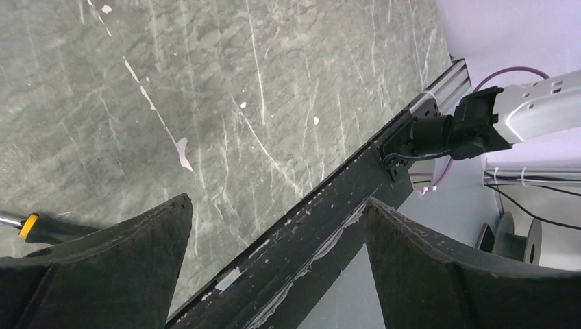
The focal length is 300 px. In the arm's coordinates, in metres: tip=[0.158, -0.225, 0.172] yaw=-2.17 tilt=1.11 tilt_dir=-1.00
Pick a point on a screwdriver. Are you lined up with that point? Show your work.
Screwdriver: pixel (43, 229)
Spot straight below the gripper: (175, 194)
Error right in the picture ≈ -0.095 m
Error up in the picture ≈ -0.025 m
Picture right, in the arm's axes = (cos(yaw), sin(yaw)) = (cos(-2.17), sin(-2.17)) = (-0.564, -0.826)
Picture up, in the arm's axes = (-sin(yaw), cos(yaw)) = (0.826, -0.564)
Move = error right * picture right + error up * picture up = -0.095 * (-0.564, -0.826) + (-0.025) * (0.826, -0.564) = (0.033, 0.093) m
New position = tip + move = (0.158, -0.225) + (0.033, 0.093) = (0.191, -0.132) m
Length of the move = sqrt(0.033^2 + 0.093^2) = 0.099 m
Lined up (within 0.02 m)? 0.099 >= 0.02, so no
